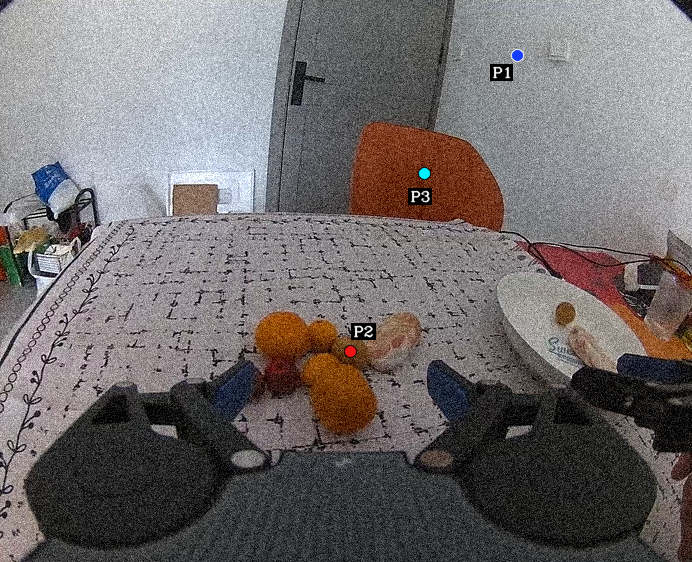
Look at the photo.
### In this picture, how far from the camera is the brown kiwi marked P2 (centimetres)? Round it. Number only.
23

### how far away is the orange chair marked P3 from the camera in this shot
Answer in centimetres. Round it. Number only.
80

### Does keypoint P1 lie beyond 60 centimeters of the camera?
yes

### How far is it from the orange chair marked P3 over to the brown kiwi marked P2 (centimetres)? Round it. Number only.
70

